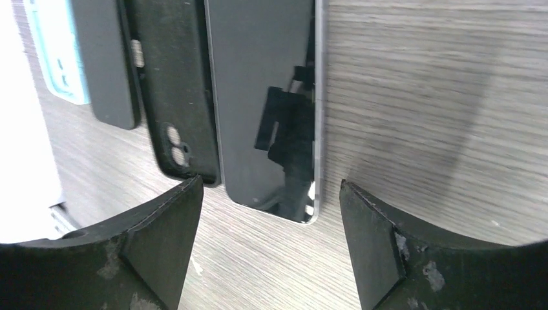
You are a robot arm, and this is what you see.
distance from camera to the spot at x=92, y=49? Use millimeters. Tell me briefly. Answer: From where the picture was taken, the spot at x=92, y=49 is about 243 mm away.
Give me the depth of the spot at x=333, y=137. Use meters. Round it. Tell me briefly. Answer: The spot at x=333, y=137 has a depth from the camera of 0.15 m.
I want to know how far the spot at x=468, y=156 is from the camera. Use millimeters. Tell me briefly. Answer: The range from the camera to the spot at x=468, y=156 is 115 mm.
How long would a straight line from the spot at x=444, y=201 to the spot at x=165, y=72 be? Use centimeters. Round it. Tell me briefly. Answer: The spot at x=444, y=201 and the spot at x=165, y=72 sit about 19 cm from each other.
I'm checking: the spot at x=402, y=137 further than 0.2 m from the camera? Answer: No.
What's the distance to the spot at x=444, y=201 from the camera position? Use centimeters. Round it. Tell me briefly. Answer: From where the picture was taken, the spot at x=444, y=201 is about 12 cm away.
